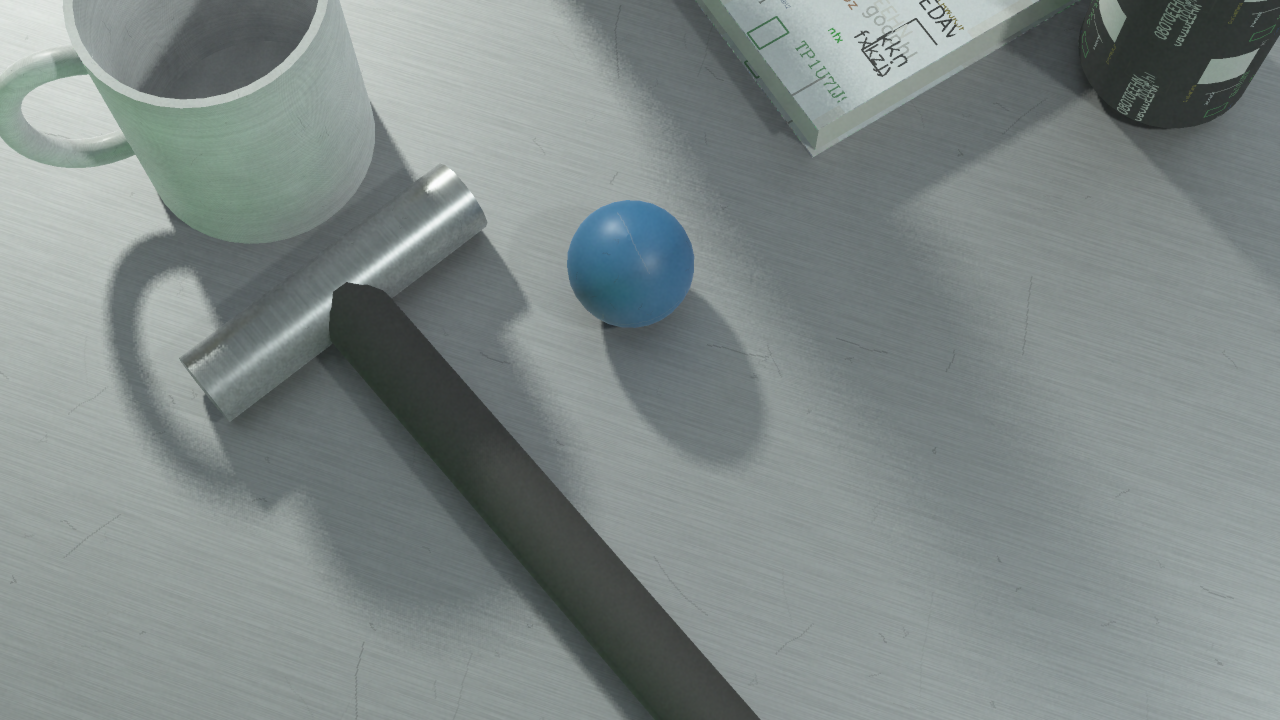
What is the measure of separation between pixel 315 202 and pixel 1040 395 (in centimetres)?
25.6

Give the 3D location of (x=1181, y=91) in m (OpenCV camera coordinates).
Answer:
(0.185, -0.092, 0.617)

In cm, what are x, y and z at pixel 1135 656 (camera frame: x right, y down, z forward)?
(15.9, 9.5, 58.0)

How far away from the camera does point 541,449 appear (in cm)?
60.6

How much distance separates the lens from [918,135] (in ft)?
2.123

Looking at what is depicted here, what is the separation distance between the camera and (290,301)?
0.597 metres

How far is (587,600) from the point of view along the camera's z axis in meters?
0.563

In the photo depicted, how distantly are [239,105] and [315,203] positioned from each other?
0.260 ft

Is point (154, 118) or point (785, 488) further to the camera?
point (785, 488)

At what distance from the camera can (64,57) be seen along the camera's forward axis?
563mm

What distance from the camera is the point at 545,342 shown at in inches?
24.40

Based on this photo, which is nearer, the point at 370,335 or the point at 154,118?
the point at 154,118

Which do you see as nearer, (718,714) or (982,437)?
(718,714)

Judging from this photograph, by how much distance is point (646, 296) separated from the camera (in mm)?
589

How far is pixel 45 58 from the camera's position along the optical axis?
56.2 cm

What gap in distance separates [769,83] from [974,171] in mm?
80

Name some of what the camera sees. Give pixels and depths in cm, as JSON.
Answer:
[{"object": "mug", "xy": [221, 145], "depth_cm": 56.5}]

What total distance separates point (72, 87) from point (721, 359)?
0.257 metres
